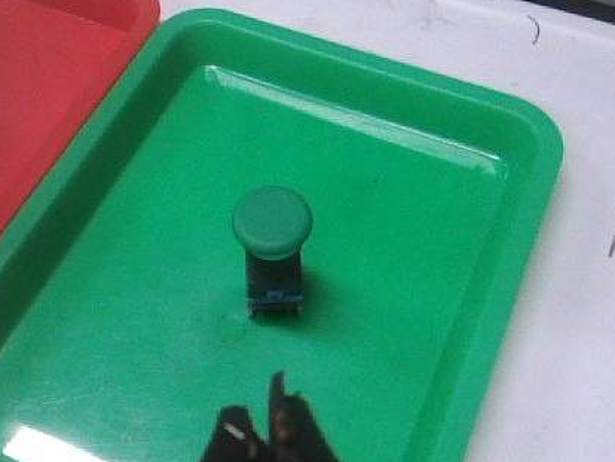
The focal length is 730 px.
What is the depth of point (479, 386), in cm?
34.3
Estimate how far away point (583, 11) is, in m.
0.51
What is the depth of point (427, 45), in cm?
49.8
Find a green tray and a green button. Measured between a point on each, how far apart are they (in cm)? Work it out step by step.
Green tray: at (57, 403), depth ≈ 37.3 cm
Green button: at (272, 217), depth ≈ 33.7 cm
Difference in the image plane ≈ 14.3 cm
Depth difference = 37.3 − 33.7 = 3.6 cm
Total distance = √(difference in the image plane² + depth difference²) = √(14.3² + 3.6²) = 14.7 cm
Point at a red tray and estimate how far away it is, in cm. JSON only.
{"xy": [14, 36], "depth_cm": 50.9}
